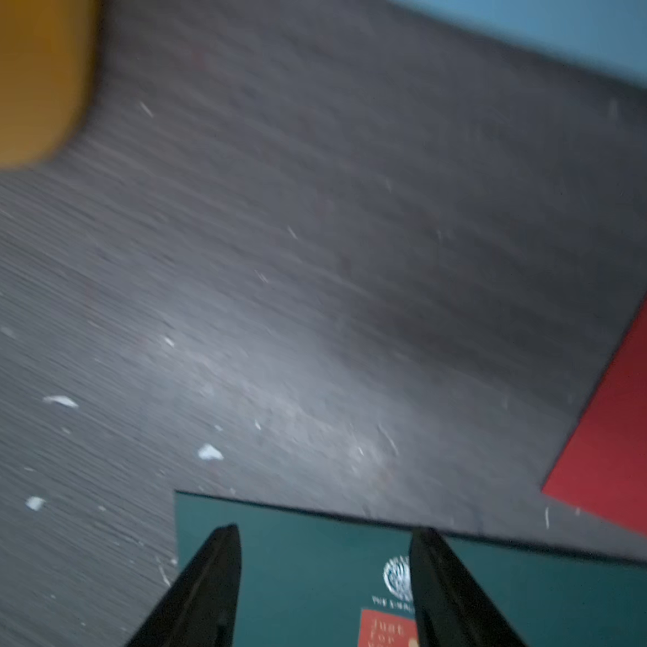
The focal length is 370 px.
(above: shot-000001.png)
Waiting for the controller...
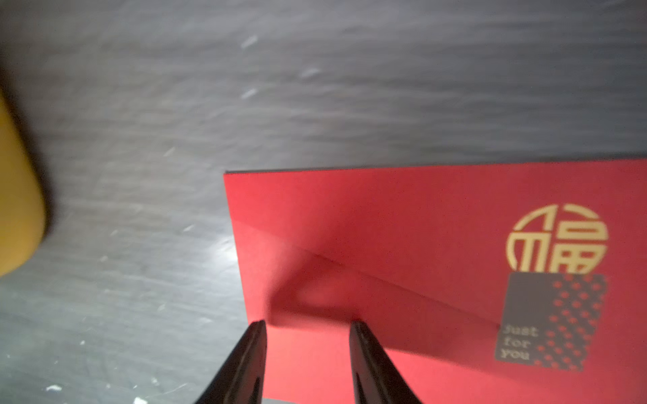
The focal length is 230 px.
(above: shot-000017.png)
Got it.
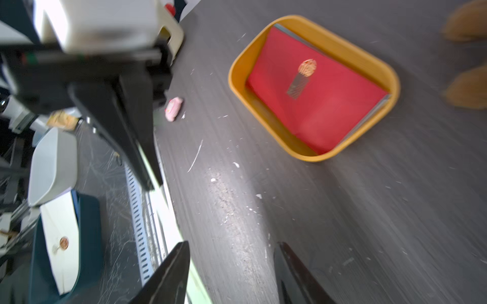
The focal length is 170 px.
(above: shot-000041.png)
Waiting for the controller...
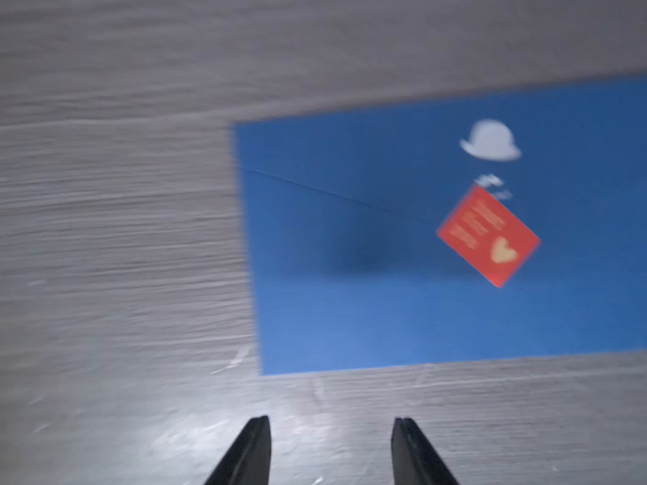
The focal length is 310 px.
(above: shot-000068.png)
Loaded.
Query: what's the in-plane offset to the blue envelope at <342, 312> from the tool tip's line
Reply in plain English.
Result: The planar move that aligns the end effector with the blue envelope at <342, 312> is 0.1cm left and 0.1cm up.
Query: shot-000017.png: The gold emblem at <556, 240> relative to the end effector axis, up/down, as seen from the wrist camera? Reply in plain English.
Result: In the gripper's frame, the gold emblem at <556, 240> sits relative to its pointing line, up or down, at 4.8cm up.
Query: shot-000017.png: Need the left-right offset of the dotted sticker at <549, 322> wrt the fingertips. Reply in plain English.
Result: The left/right gap between the gripper fingers and the dotted sticker at <549, 322> measures 7.7cm right.
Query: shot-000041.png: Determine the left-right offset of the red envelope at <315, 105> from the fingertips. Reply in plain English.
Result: Laterally, the red envelope at <315, 105> lies away from the gripper tips by 11.8cm right.
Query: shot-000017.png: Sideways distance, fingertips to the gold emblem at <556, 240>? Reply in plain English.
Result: The off-center distance of the gold emblem at <556, 240> from the gripper centerline is 7.2cm right.
